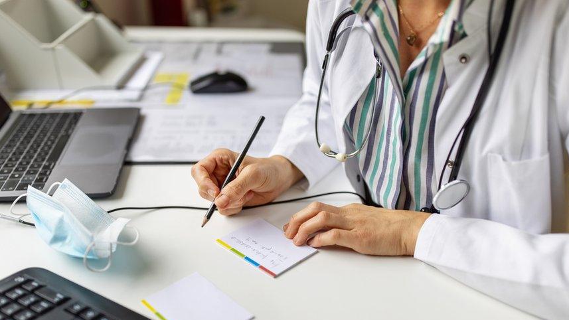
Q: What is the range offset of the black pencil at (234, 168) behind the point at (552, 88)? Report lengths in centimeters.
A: 14.5 centimetres
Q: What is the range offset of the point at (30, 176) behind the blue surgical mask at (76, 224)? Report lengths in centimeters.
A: 17.1 centimetres
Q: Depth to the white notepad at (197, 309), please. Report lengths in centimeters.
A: 91.5 centimetres
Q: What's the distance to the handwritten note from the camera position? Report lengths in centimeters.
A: 101.4 centimetres
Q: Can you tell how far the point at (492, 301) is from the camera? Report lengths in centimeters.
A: 93.7 centimetres
